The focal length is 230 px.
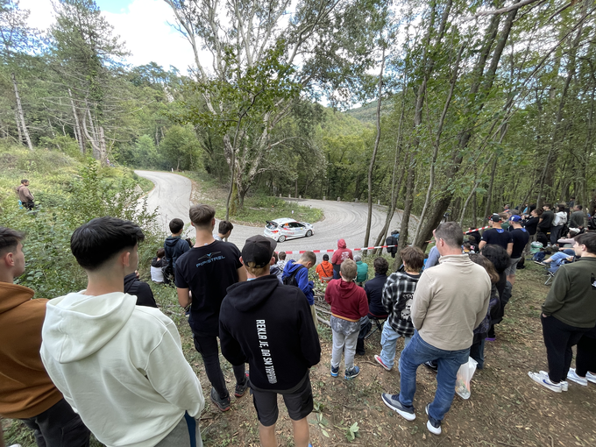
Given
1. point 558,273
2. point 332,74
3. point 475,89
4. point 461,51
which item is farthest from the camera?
point 332,74

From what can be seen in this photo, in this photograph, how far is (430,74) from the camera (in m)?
4.32

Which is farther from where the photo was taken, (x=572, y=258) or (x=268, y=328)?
(x=572, y=258)

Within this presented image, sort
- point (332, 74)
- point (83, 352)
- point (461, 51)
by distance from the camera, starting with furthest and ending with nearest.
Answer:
1. point (332, 74)
2. point (461, 51)
3. point (83, 352)

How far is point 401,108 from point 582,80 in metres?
5.18

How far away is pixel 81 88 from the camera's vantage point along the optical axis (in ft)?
61.6

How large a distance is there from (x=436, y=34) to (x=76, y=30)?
2601cm

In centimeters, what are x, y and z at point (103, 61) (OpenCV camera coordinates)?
(-1622, -1351, 1948)

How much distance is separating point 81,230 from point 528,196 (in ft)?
52.7

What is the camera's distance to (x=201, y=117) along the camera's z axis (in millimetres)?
4840

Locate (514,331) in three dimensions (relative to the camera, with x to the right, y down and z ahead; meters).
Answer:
(3.84, 1.91, 4.12)

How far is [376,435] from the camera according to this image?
2.44 meters

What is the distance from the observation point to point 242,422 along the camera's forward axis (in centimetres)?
255

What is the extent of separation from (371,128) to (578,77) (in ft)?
78.8

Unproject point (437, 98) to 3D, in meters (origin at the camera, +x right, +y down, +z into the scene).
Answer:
(2.59, -2.31, 4.32)

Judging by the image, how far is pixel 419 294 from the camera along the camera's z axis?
227cm

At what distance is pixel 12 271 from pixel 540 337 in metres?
6.77

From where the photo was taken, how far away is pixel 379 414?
105 inches

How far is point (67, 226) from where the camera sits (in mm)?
4750

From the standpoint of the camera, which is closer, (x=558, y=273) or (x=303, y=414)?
(x=303, y=414)

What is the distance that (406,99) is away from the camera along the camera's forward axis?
23.7 feet

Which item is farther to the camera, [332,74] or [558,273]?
[332,74]

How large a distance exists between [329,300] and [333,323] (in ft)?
1.03
